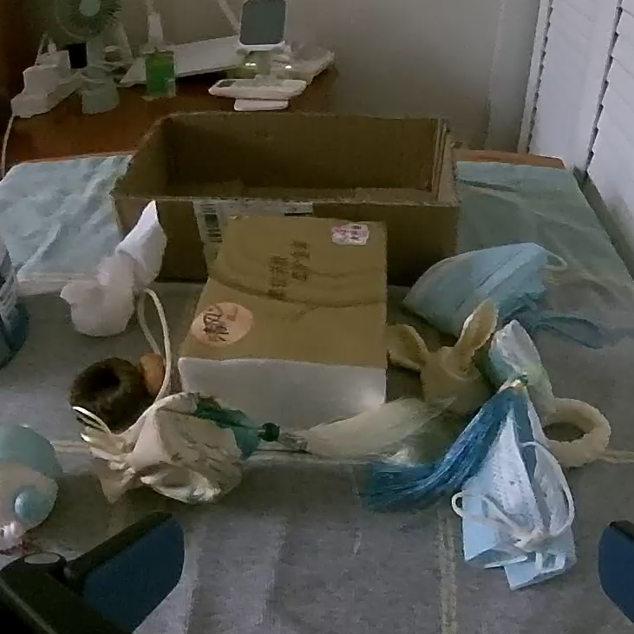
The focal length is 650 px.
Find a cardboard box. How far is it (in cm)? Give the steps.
Location: (287, 331)
Endpoints: (193, 319), (385, 324)
Size in pixels = sqrt((385 - 193)**2 + (324 - 319)**2) = 192 px
True size ~ 9.3 cm
Distance = focal length * true size / size in pixels = 650 * 9.3 / 192 = 31.5 cm
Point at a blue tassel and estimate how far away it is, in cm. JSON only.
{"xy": [394, 484], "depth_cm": 30.5}
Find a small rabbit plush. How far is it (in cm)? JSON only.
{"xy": [451, 382], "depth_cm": 33.1}
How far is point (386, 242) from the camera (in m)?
0.365
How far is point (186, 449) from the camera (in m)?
0.256
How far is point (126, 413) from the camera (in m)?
0.328
